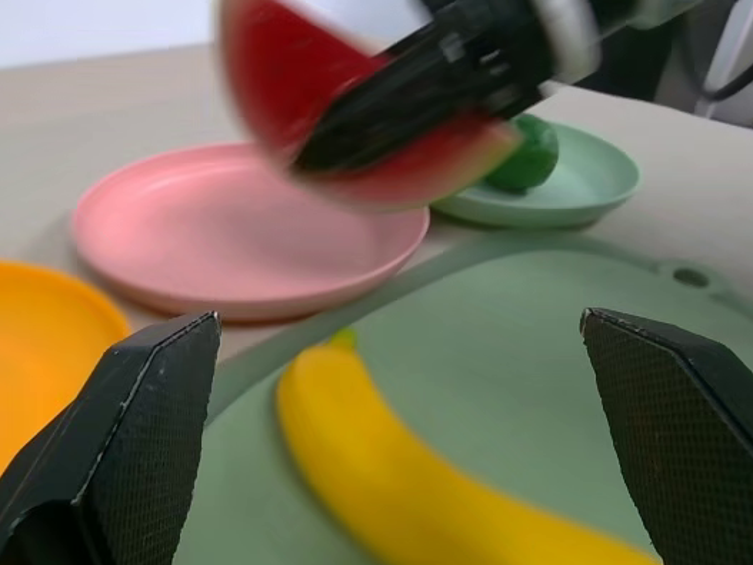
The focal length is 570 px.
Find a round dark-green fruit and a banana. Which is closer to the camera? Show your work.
Round dark-green fruit: at (530, 155), depth ≈ 38.6 cm
Banana: at (452, 508), depth ≈ 16.1 cm
Depths: 16.1 < 38.6
Closer to the camera: banana
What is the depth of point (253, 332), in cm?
26.4
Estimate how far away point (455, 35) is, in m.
0.196
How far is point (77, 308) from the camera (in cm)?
25.8
